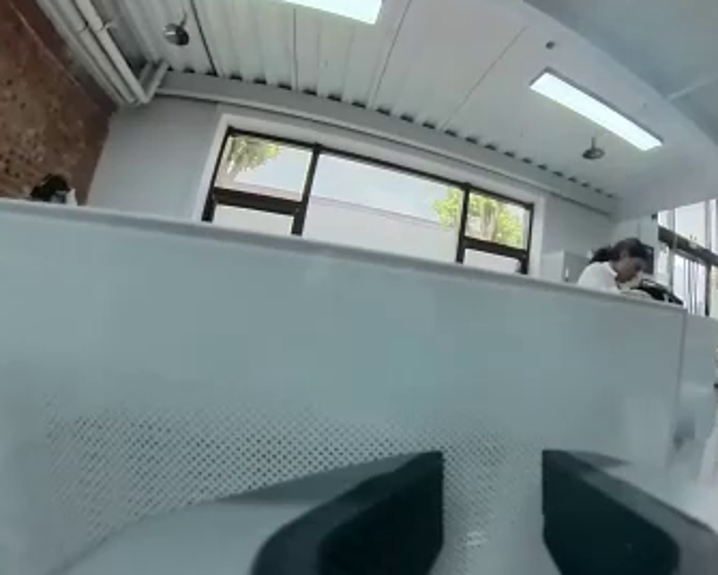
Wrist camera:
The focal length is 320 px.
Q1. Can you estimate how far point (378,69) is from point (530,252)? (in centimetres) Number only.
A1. 256

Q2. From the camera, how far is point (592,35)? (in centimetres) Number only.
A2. 124

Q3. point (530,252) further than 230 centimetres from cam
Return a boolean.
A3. true

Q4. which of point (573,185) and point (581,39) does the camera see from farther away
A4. point (573,185)

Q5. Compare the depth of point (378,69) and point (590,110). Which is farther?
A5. point (378,69)

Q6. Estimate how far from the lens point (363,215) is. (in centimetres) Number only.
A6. 330

